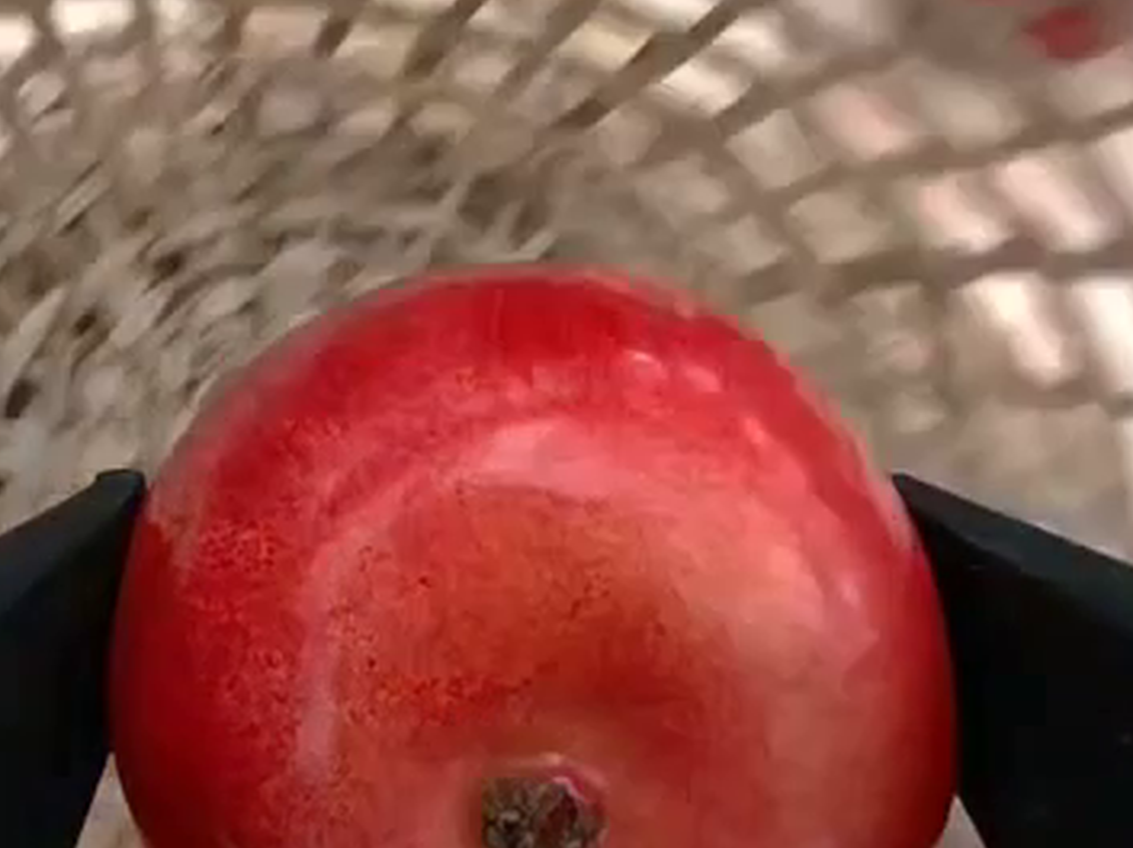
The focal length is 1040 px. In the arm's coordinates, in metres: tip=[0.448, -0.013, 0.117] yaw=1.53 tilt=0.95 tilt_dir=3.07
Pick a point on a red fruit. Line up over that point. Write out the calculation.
Red fruit: pixel (527, 666)
Where the gripper would land: (521, 512)
Gap right in the image ≈ -0.003 m
Gap up in the image ≈ -0.024 m
Image right, in the arm's axes = (cos(yaw), sin(yaw)) = (cos(1.53), sin(1.53)) = (0.041, 0.999)
Image up, in the arm's axes = (-sin(yaw), cos(yaw)) = (-0.999, 0.041)
Move = gap right * image right + gap up * image up = -0.003 * (0.041, 0.999) + (-0.024) * (-0.999, 0.041) = (0.024, -0.004) m
New position = tip + move = (0.448, -0.013) + (0.024, -0.004) = (0.472, -0.017) m
Distance to move = sqrt(0.024^2 + (-0.004)^2) = 0.024 m
Lined up to begin with (within 0.02 m)? 0.024 >= 0.02, so no
